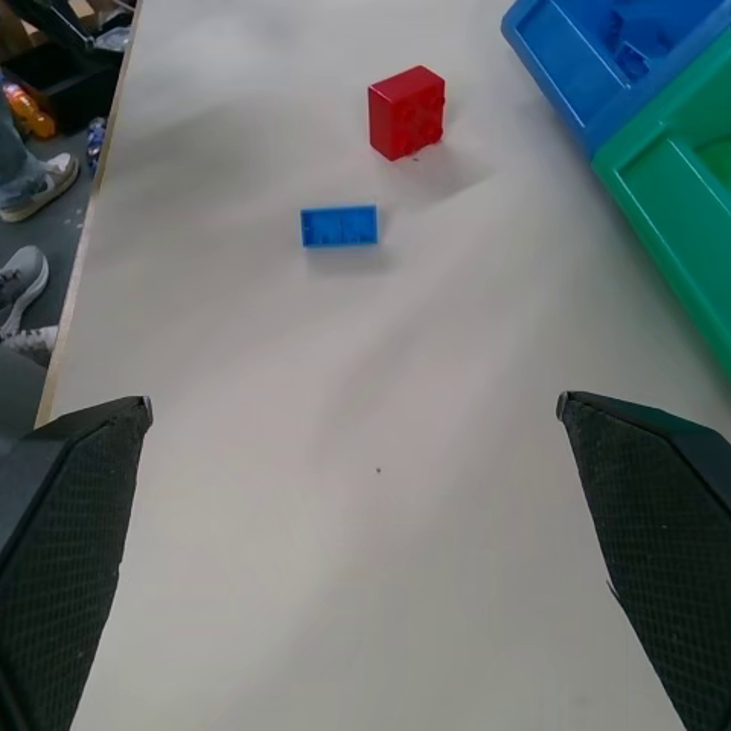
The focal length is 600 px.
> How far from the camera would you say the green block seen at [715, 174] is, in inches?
approximately 8.3 in
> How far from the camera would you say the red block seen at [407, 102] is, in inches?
approximately 10.7 in
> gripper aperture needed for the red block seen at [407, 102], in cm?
approximately 3.6 cm
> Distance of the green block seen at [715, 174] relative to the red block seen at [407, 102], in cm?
approximately 12.9 cm
